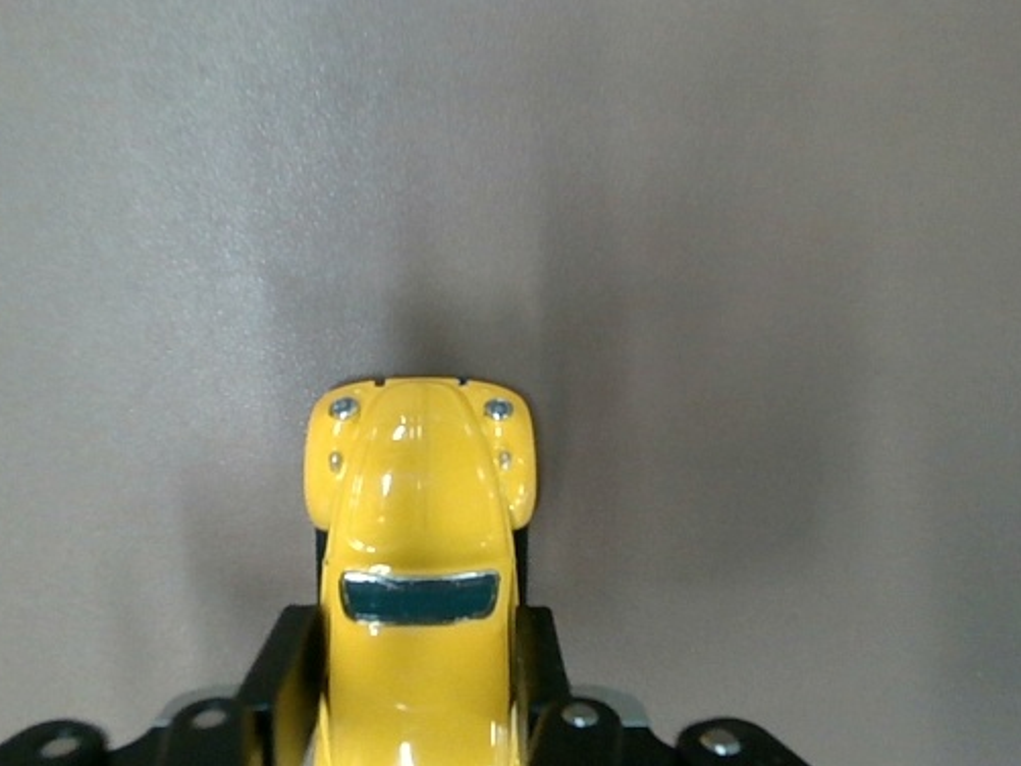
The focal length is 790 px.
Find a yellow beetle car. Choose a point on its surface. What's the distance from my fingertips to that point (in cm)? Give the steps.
Where the fingertips would meet: at (415, 649), depth ≈ 16.4 cm
Yellow beetle car: at (420, 465), depth ≈ 14.9 cm
Ahead = object depth − fingertip depth = 14.9 − 16.4 = -1.5 cm
Right of the fingertips ≈ 0.2 cm
Down from the fingertips ≈ -4.1 cm
Distance = √(ahead² + right² + down²) = √((-1.5)² + 0.2² + (-4.1)²) = 4.4 cm
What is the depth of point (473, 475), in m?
0.150
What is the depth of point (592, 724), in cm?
11.4
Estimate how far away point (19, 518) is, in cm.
17.4
